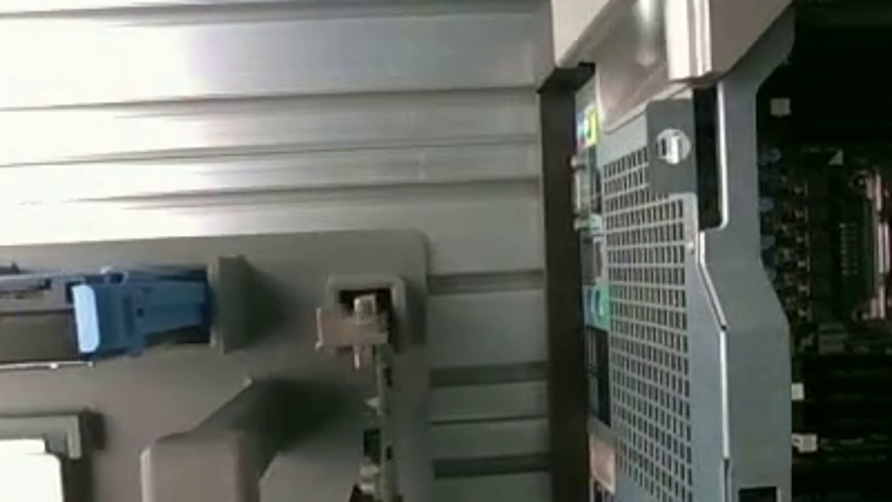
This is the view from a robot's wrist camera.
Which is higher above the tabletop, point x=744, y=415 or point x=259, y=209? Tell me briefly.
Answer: It's point x=744, y=415.
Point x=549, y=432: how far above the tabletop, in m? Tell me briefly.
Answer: Its height is 0.000 m.
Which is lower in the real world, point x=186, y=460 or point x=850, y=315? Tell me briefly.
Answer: It's point x=850, y=315.
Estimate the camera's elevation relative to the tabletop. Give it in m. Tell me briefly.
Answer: It's 0.377 m up.
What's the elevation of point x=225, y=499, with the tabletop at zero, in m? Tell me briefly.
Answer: Its height is 0.144 m.
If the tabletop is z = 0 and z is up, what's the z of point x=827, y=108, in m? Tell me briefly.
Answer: Its height is 0.019 m.
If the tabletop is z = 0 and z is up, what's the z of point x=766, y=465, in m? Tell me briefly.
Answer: Its height is 0.165 m.
